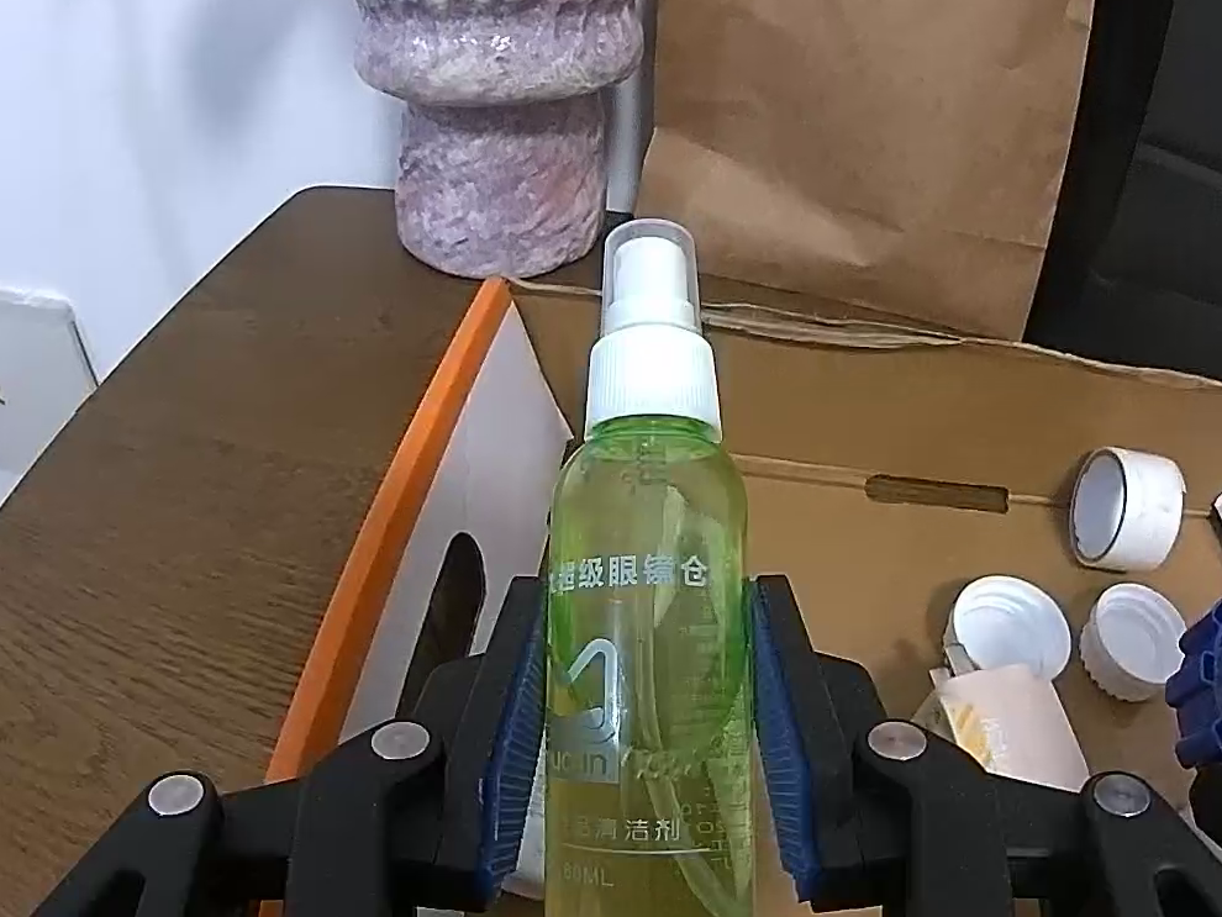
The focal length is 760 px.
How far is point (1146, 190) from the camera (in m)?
0.267
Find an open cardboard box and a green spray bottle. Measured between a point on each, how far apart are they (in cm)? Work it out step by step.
Open cardboard box: at (912, 407), depth ≈ 24.5 cm
Green spray bottle: at (649, 679), depth ≈ 9.6 cm
Offset across the image ≈ 9.5 cm
Depth offset = 24.5 - 9.6 = 14.9 cm
Distance = sqrt(offset across the image^2 + depth offset^2) = sqrt(9.5^2 + 14.9^2) = 17.7 cm
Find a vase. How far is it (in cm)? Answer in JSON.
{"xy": [499, 25], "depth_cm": 26.6}
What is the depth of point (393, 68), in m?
0.278
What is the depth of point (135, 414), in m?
0.268
